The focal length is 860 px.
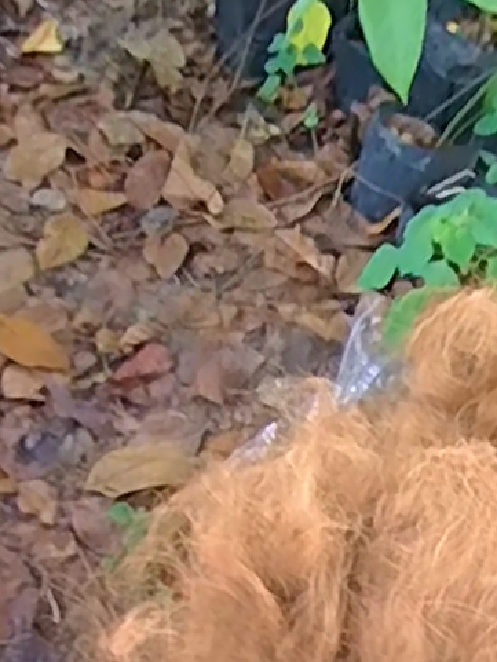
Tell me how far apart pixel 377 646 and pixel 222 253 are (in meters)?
0.52

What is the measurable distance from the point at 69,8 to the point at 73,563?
101.0cm

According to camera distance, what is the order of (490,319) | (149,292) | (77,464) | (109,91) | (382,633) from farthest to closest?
(109,91), (149,292), (77,464), (490,319), (382,633)

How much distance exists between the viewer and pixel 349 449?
634 millimetres

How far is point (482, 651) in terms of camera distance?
53.2 centimetres

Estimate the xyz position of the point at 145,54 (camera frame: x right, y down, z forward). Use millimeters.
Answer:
(-151, -402, 1268)

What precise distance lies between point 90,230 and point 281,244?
0.22 metres

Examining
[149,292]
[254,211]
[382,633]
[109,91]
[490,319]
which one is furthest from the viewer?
[109,91]

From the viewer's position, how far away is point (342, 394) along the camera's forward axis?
78.4 cm

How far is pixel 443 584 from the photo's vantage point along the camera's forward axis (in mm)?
542

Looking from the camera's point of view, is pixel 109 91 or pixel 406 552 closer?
pixel 406 552

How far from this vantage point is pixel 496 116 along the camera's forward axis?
0.86 meters

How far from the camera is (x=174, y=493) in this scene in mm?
690

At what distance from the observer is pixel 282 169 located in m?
1.06

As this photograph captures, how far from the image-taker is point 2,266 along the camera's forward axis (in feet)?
3.07

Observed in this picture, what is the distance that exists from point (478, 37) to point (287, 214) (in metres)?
0.32

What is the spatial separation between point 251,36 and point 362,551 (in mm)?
761

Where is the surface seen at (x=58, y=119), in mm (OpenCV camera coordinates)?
(-243, -270, 1103)

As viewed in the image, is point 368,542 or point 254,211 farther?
point 254,211

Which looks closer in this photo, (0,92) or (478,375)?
(478,375)

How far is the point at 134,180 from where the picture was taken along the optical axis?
1.05 meters

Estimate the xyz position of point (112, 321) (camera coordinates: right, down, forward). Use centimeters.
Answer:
(-14.1, -0.9, 88.5)

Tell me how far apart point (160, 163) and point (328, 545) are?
0.62m
